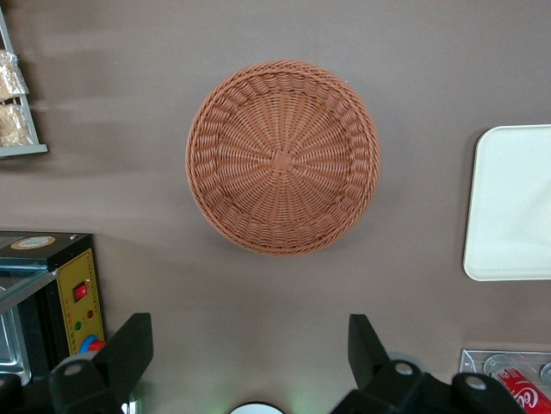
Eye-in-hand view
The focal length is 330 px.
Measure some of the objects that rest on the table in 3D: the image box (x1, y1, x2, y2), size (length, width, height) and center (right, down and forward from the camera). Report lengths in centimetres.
1. round wicker basket: [186, 60, 380, 255]; [28.3, 27.9, 6.0]; [1.1, -6.9, 52.7] cm

